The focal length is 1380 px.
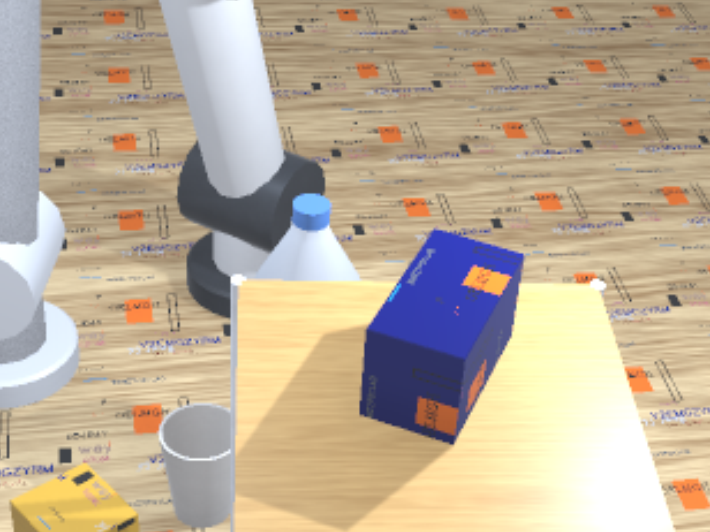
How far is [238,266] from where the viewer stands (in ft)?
4.788

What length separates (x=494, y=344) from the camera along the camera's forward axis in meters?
0.906

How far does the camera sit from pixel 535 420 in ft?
2.932

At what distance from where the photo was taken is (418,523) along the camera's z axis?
2.676 feet

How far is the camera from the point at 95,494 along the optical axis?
3.648ft

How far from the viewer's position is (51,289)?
4.904 ft

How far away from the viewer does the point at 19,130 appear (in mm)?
1200
